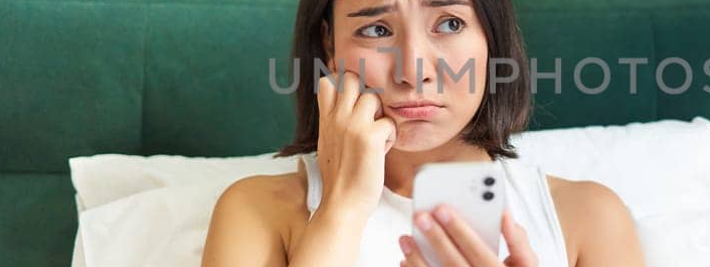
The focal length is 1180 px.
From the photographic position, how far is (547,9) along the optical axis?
65.7 inches

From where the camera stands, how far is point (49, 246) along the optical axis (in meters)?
1.64

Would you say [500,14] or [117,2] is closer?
[500,14]

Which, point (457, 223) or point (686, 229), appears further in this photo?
point (686, 229)

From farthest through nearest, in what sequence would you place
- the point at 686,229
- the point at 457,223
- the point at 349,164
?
1. the point at 686,229
2. the point at 349,164
3. the point at 457,223

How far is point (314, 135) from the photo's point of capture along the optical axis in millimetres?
1438

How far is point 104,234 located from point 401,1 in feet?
1.63

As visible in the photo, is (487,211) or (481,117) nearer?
(487,211)

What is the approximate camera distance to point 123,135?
1.65 metres

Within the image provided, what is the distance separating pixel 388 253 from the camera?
132cm

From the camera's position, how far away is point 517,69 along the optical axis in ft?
4.48

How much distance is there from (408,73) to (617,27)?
0.54m

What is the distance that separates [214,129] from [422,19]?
482 mm

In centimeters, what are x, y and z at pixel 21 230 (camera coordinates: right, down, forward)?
(-44, 13, 164)

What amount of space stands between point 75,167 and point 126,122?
113mm

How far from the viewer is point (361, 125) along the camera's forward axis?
1.23 meters

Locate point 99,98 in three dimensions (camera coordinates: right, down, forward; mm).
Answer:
(-341, -49, 1643)

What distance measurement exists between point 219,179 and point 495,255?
56 centimetres

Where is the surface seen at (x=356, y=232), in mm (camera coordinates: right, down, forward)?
(3, 100, 1223)

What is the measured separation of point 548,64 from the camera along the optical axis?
166cm

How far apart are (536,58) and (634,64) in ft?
0.47

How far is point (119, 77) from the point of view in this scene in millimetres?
1647

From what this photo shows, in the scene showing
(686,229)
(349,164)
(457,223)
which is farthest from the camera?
(686,229)
